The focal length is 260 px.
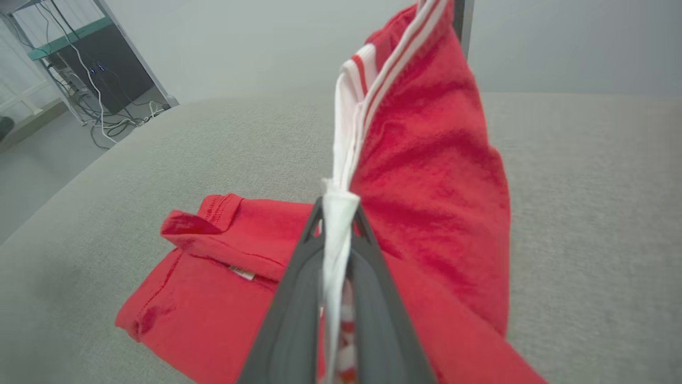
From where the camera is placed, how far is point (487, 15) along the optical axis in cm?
53.4

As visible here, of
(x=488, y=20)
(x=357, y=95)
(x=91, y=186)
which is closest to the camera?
(x=357, y=95)

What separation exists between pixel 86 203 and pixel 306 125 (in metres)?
0.31

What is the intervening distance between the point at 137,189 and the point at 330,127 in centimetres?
26.1

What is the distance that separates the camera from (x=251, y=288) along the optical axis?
0.633ft

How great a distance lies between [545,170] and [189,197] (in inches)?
14.12

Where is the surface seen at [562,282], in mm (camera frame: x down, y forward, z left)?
(59, 160, -141)

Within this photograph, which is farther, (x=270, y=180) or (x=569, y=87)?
(x=569, y=87)

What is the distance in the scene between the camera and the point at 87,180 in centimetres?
38.3

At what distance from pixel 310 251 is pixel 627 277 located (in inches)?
8.14

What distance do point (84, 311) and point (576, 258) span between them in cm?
39.9

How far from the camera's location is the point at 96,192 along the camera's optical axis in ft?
1.15

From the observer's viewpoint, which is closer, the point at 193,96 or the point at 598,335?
the point at 598,335

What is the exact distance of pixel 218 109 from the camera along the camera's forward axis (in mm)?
479

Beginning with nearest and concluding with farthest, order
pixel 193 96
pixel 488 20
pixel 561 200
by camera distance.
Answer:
pixel 561 200 < pixel 488 20 < pixel 193 96

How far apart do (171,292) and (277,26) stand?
2.348 feet

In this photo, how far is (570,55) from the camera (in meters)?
0.53

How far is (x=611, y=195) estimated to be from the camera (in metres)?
0.19

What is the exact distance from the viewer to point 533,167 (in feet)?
0.75

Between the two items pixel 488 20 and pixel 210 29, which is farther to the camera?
pixel 210 29

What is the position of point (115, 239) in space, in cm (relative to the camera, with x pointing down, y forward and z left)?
(5.4, 27.4, 24.2)

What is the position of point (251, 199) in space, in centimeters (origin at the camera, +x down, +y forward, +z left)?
(1.0, 27.0, 9.2)

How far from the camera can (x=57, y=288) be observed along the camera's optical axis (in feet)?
0.82
